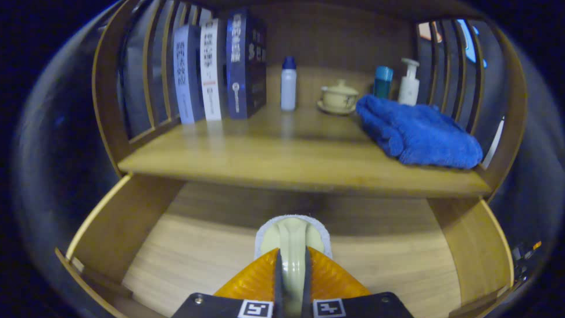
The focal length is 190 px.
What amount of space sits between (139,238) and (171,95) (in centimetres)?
29.5

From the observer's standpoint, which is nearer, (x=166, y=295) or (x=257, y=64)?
(x=166, y=295)

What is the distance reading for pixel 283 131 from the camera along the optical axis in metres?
0.28

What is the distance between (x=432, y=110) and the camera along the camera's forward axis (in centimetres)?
26.9

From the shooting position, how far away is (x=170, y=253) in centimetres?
20.2

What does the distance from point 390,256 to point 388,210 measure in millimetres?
98

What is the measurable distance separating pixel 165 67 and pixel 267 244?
367mm

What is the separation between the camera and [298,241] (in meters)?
0.13

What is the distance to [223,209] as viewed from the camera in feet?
0.93

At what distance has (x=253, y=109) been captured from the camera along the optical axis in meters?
0.37

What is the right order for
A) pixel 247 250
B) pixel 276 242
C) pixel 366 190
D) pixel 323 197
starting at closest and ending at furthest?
pixel 276 242 → pixel 366 190 → pixel 247 250 → pixel 323 197

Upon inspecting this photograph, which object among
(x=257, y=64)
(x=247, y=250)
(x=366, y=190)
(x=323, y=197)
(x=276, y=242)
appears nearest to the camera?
(x=276, y=242)

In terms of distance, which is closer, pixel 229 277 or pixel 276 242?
pixel 276 242

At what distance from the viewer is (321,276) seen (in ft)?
0.29

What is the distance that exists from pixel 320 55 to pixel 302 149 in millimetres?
346

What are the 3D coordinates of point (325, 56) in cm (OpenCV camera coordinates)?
(10.0, -30.1, 40.4)

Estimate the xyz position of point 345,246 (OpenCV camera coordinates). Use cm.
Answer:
(8.2, 13.0, 21.5)

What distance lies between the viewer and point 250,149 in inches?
8.94

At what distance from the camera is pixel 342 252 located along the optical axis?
207 mm

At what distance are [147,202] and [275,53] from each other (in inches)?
18.01

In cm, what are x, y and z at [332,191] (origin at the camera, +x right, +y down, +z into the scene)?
(4.5, 3.3, 16.5)

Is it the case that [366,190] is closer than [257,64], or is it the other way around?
[366,190]

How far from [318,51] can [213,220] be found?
47.9cm
